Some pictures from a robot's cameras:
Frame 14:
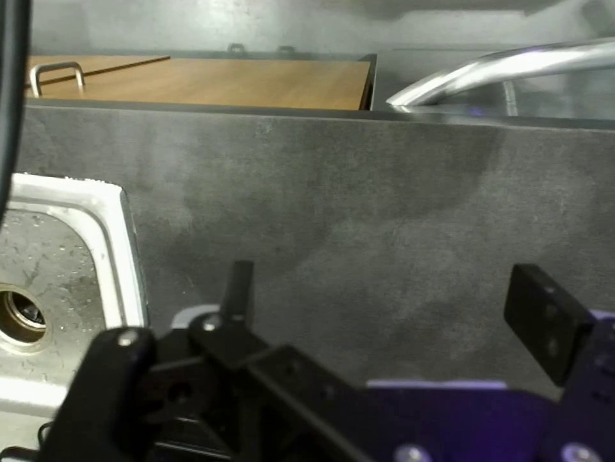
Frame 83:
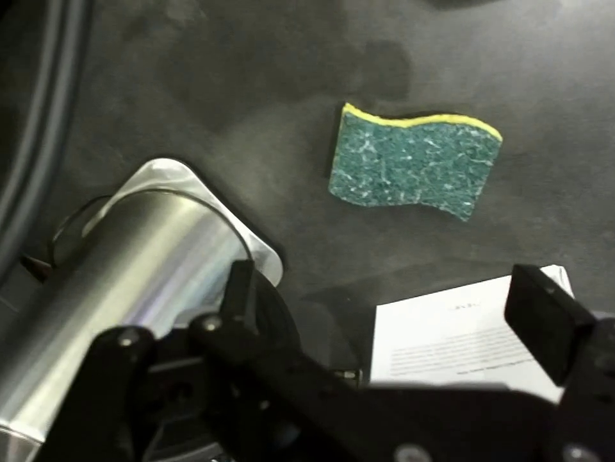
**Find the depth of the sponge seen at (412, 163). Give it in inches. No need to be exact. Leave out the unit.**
13

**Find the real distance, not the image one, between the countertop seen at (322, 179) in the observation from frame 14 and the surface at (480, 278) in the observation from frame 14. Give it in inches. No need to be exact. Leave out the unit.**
6

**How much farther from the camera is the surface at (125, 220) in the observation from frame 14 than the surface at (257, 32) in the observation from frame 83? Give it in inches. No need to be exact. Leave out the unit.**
3

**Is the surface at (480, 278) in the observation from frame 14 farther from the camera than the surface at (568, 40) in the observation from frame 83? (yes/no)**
yes

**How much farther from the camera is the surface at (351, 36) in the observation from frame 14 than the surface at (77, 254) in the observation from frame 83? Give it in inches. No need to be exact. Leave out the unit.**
33

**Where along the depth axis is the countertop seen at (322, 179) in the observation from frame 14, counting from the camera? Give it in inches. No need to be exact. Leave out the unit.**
14

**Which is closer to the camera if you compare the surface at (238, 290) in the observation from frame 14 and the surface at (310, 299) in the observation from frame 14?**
surface at (238, 290) in the observation from frame 14

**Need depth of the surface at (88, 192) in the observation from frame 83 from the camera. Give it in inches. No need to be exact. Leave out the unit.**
18

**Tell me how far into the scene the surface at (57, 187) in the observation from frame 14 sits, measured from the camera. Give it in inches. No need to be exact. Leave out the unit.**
16

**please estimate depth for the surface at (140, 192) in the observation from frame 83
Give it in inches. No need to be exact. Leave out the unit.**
16

